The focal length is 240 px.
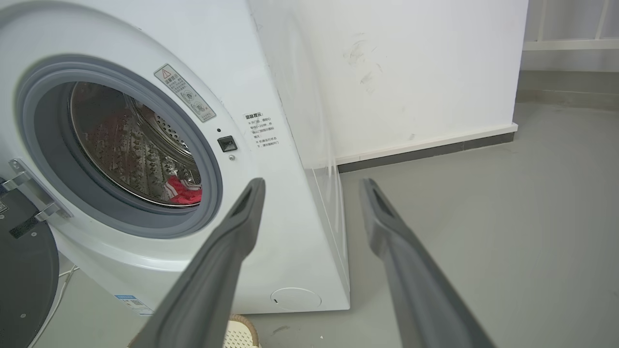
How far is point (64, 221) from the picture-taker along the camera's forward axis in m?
0.479

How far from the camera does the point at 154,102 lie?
12.55 inches

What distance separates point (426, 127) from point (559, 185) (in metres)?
0.435

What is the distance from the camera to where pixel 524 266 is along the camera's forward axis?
0.541m

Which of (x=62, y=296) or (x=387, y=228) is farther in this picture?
(x=62, y=296)

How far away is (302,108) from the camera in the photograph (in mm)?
416

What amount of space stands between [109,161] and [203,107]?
1.462 ft

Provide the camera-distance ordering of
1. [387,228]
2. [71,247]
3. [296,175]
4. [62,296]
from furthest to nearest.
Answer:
[62,296] → [71,247] → [296,175] → [387,228]

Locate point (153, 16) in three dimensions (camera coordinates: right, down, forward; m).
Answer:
(-0.161, -0.162, 0.246)

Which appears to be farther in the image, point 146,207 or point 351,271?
point 351,271

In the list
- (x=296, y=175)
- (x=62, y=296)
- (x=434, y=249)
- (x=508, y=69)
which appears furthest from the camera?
(x=62, y=296)

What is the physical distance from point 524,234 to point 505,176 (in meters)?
0.257

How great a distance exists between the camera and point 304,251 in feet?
1.439

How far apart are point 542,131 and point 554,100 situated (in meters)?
0.315

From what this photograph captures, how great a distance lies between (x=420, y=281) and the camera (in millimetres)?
67

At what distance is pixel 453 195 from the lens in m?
0.784

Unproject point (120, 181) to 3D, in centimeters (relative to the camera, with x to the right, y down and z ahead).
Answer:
(-43.5, 2.5, 55.2)

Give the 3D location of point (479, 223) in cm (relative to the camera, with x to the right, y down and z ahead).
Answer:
(49.1, 15.1, 67.1)

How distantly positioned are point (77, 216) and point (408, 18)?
0.998 meters

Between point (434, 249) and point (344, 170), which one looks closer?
point (434, 249)

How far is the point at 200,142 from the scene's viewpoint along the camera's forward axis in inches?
13.66

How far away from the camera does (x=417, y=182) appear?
0.888m

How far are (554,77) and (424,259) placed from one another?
170.7 cm
